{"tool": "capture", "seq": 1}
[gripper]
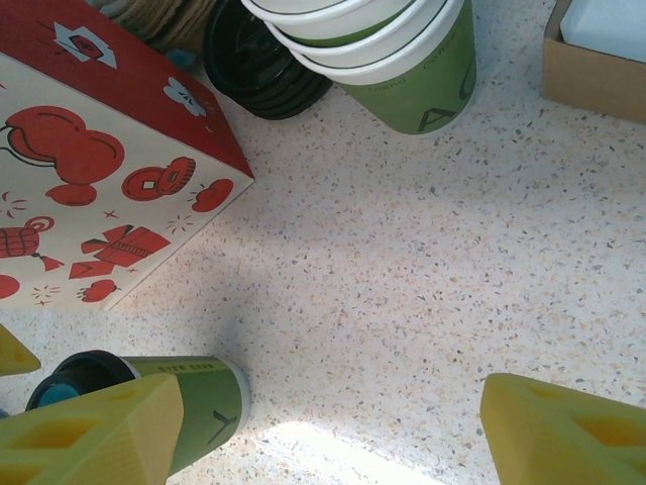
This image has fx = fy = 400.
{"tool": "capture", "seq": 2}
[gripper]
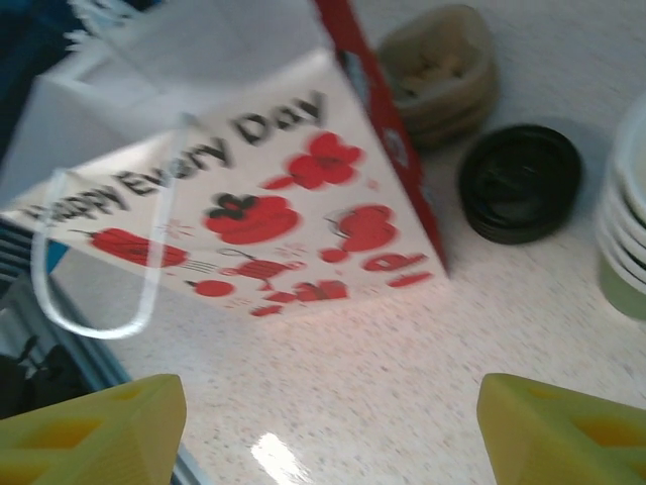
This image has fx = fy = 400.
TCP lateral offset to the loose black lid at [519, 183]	right: 157 millimetres
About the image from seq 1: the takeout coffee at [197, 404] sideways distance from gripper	left: 80 millimetres
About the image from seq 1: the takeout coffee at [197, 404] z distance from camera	242 millimetres
